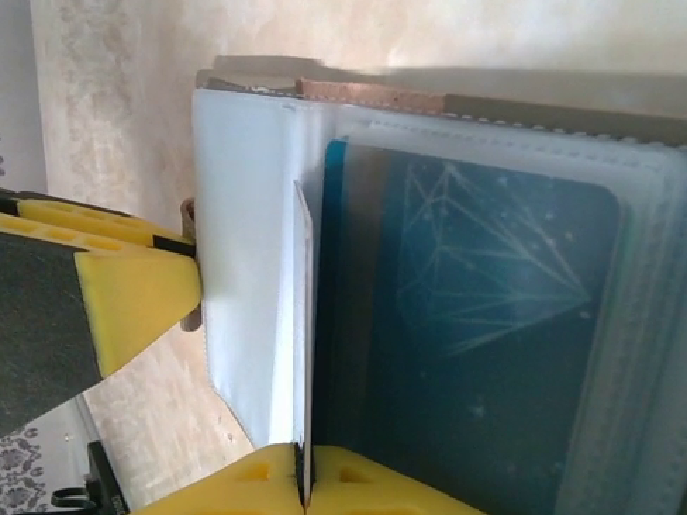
### How much greater is the camera distance to the surface at 183,69 than to the surface at 338,321?
a: 51 mm b: 74 mm
b

